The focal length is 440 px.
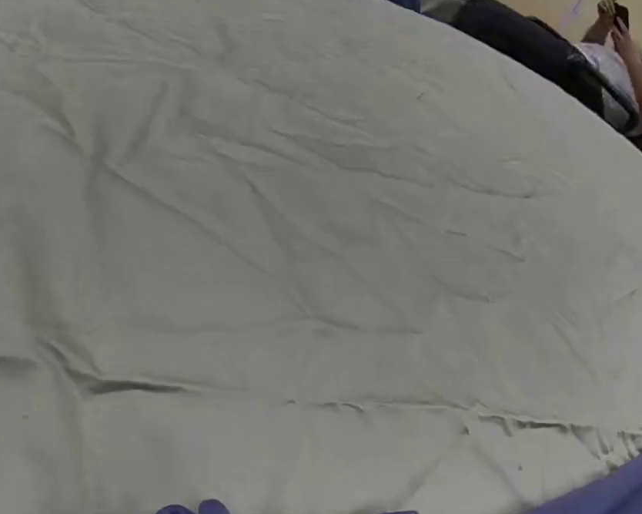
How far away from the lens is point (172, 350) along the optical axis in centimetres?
14.3

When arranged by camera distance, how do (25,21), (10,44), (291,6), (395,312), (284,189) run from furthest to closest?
(291,6), (25,21), (10,44), (284,189), (395,312)

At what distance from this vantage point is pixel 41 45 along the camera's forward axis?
26.4cm

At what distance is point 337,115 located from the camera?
0.993 feet

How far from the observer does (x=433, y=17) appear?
1.63 meters

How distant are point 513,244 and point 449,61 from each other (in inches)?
14.55

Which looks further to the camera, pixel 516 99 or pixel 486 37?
pixel 486 37

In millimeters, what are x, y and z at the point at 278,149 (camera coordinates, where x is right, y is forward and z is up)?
(-22, 247, 61)

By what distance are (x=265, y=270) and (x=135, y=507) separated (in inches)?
4.23

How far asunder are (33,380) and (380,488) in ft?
0.41

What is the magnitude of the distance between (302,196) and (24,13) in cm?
32.4

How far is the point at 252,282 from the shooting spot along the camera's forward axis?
176 millimetres

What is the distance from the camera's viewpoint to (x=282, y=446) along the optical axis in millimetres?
136

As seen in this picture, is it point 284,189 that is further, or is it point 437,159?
point 437,159

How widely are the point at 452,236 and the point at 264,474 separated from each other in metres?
0.18

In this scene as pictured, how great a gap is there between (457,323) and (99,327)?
16.1cm

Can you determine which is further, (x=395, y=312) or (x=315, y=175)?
(x=315, y=175)

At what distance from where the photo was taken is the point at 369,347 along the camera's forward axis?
177 mm

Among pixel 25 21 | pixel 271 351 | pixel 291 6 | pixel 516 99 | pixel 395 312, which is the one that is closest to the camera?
pixel 271 351

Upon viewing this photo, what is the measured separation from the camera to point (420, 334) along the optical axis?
19.3 centimetres

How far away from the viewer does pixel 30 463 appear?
99 millimetres

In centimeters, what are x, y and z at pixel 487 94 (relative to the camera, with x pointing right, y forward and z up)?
(21.0, 51.2, 20.4)

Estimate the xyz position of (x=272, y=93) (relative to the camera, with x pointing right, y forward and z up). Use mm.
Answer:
(-28, 294, 113)
